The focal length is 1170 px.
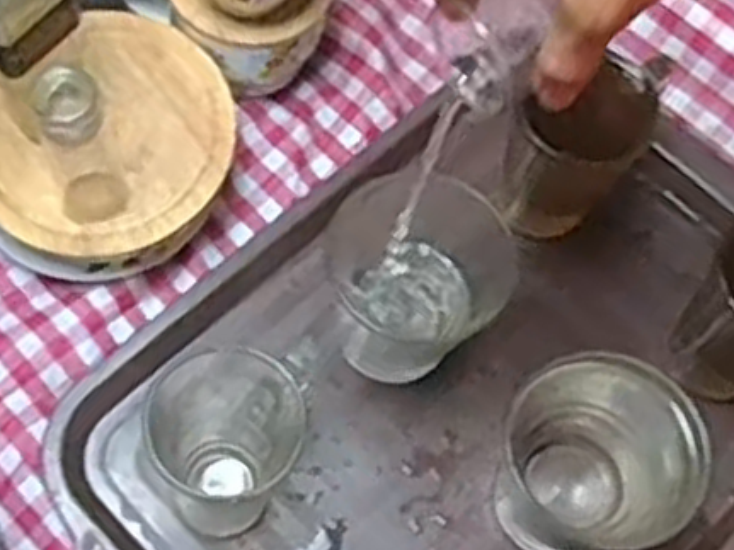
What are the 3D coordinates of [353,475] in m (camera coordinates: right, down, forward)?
(-0.008, 0.108, 0.627)

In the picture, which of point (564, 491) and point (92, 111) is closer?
point (92, 111)

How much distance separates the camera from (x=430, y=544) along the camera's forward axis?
62.3 centimetres

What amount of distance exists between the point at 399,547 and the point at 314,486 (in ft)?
0.18

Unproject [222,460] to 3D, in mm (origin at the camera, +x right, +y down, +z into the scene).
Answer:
(-76, 97, 605)

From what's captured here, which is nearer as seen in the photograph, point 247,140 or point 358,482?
point 358,482

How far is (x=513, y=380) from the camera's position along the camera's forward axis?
665 millimetres

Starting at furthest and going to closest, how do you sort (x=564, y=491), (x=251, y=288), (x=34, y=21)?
(x=251, y=288) > (x=564, y=491) > (x=34, y=21)

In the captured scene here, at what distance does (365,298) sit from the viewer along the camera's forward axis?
62.7 cm

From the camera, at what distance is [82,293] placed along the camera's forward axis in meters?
0.64

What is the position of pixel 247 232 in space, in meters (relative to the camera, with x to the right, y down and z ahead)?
(-0.070, -0.025, 0.679)

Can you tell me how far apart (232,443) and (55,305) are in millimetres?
128

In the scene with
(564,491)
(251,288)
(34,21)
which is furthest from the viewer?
(251,288)

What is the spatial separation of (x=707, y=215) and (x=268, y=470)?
0.30 metres

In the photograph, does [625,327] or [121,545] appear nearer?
[121,545]

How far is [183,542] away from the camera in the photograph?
603 millimetres

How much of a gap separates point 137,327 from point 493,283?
0.20 metres

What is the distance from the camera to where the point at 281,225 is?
0.68 m

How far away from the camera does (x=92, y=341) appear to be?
63.8 centimetres

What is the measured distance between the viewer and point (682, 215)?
71.9cm

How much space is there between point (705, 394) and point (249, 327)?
256mm

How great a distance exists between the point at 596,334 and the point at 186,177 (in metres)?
0.25

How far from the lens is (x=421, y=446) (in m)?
0.64
